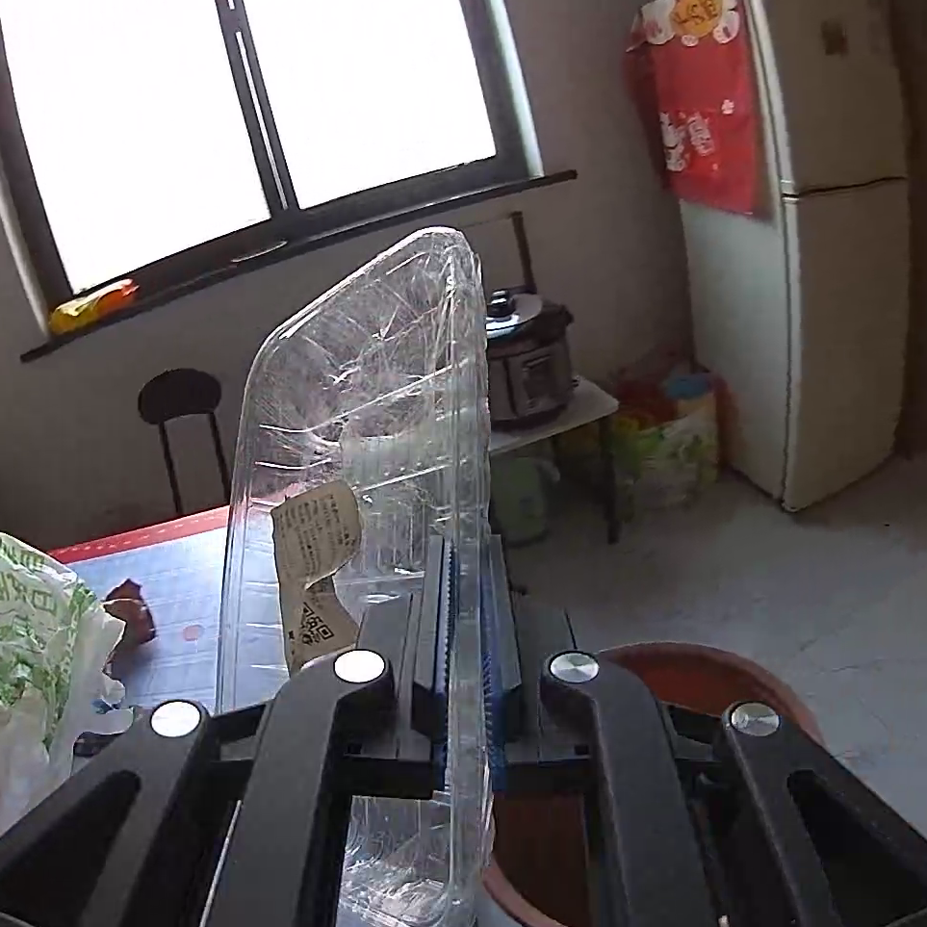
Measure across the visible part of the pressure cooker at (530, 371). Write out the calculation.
Real size ≈ 30.8 cm
Edge pixels: (528, 293), (532, 425)
Size in the image = √((532 - 528)² + (425 - 293)²) = 132 px
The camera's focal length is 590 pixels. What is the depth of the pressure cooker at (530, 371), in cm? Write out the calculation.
Depth = focal length · real size / size in the image = 590 · 30.8 / 132 = 137.7 cm
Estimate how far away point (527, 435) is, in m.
1.35
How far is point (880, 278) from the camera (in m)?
1.21
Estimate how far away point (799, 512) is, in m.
1.46
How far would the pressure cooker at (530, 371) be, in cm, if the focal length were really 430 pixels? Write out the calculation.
Depth = focal length · real size / size in the image = 430 · 30.8 / 132 = 100.3 cm
